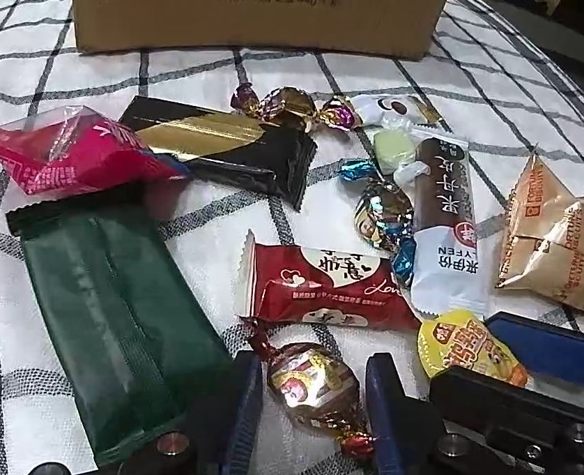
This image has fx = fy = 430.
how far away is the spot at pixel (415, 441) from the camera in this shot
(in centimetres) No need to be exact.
The depth is 8 cm.

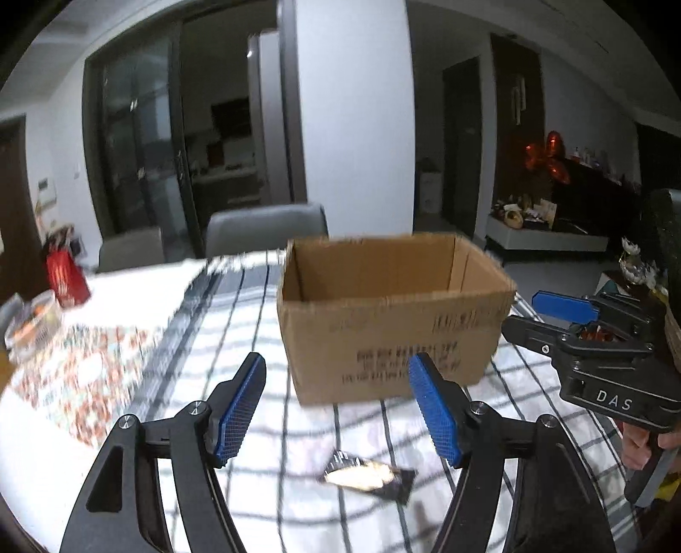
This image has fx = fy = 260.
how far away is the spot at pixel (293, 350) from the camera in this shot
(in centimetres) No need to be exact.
The depth is 23 cm.

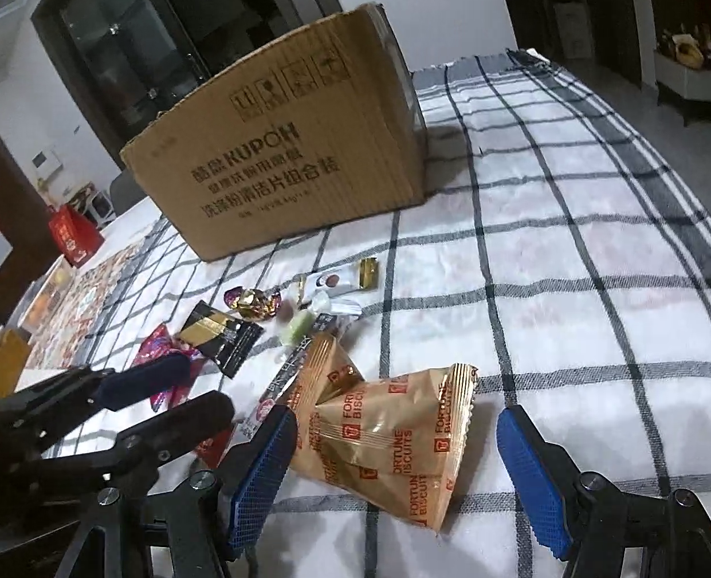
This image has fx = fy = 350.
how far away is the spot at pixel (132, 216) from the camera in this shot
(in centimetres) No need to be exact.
The depth is 83 cm.

